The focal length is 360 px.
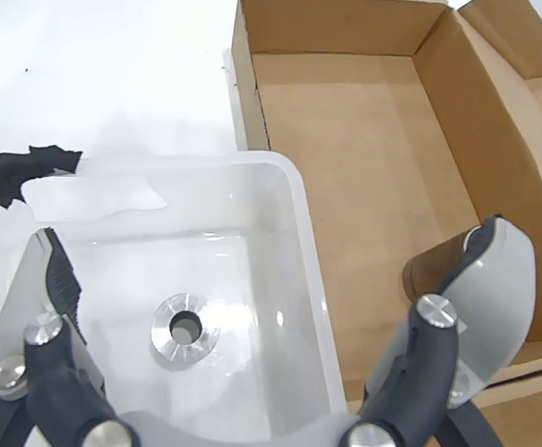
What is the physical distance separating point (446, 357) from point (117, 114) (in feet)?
1.00

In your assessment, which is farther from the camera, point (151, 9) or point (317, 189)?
point (151, 9)

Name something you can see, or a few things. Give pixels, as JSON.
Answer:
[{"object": "clear plastic bin", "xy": [248, 284]}, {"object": "small metal ring", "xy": [184, 337]}]

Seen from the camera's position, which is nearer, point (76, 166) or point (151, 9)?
point (76, 166)

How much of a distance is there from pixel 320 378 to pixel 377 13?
1.077 feet

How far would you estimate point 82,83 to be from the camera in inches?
11.87

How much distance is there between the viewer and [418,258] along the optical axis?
284 mm

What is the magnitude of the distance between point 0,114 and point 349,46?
0.33 m

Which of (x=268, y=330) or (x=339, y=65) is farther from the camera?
(x=339, y=65)

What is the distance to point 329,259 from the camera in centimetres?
28.4

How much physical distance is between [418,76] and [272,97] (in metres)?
0.17

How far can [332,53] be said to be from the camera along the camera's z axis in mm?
367

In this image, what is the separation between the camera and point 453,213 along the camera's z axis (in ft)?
1.07

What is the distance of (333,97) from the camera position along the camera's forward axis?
1.137 feet

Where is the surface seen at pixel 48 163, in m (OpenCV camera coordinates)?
(-0.110, -0.029, 0.166)

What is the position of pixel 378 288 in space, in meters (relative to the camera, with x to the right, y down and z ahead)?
(0.082, 0.051, 0.284)

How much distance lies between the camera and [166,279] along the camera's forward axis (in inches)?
10.09

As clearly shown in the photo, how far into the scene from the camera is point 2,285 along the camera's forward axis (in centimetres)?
23.0
